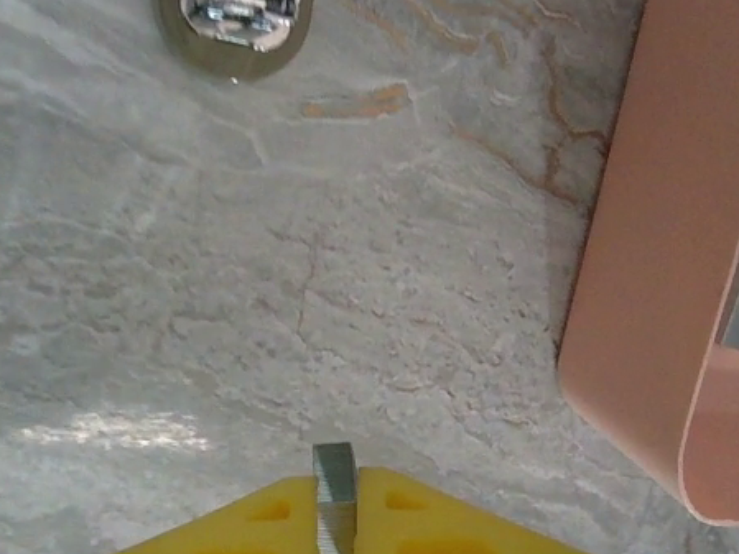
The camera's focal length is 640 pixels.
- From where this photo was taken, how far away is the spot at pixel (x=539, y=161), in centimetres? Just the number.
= 15.4
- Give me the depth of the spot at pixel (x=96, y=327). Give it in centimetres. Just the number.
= 11.9
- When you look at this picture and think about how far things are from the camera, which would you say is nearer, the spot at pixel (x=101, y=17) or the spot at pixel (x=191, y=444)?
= spot at pixel (x=101, y=17)
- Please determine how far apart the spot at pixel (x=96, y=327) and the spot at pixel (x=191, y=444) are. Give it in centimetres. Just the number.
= 3.2
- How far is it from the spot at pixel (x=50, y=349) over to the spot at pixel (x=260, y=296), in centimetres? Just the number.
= 4.1
